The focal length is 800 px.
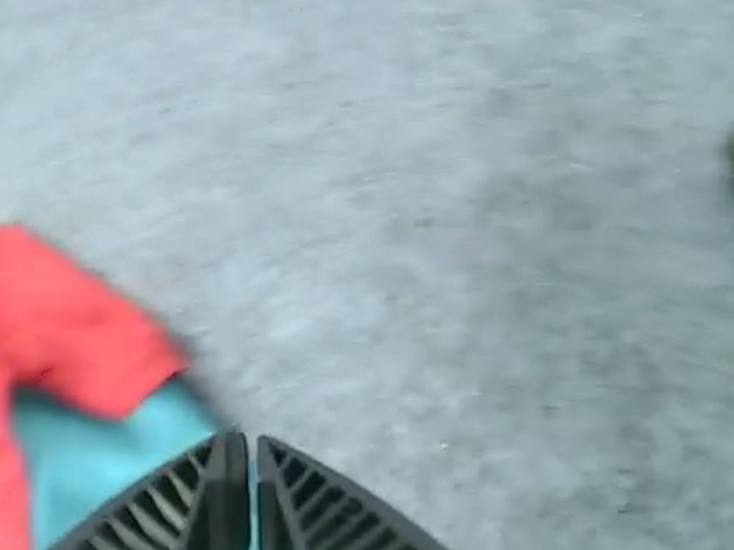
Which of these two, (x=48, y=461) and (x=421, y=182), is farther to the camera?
(x=421, y=182)

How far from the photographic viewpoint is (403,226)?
34.6 cm

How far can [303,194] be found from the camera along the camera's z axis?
13.99 inches

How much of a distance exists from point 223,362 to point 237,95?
12.5 centimetres

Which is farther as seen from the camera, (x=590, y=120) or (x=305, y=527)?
(x=590, y=120)

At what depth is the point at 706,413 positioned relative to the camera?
31.3cm

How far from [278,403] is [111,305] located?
3.43 inches

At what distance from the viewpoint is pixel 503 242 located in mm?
340

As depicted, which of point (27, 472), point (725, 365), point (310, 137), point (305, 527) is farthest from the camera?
point (310, 137)

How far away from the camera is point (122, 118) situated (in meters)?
0.375

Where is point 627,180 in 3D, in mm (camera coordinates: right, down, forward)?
(106, -38, 342)

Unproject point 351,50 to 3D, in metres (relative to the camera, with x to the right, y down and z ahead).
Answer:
(-0.007, -0.102, 0.372)

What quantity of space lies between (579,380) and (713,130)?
116mm

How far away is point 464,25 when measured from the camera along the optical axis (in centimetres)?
37.0

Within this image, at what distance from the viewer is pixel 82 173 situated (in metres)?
0.370

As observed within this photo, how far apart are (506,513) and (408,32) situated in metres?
0.212

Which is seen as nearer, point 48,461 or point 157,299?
point 48,461

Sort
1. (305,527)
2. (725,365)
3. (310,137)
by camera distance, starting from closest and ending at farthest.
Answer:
(305,527) < (725,365) < (310,137)

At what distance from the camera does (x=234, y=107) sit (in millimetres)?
371

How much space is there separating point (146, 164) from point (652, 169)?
218mm

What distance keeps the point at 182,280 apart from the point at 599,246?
17.5 centimetres

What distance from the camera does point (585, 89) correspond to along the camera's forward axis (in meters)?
0.355

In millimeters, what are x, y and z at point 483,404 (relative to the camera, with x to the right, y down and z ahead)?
(46, 52, 322)
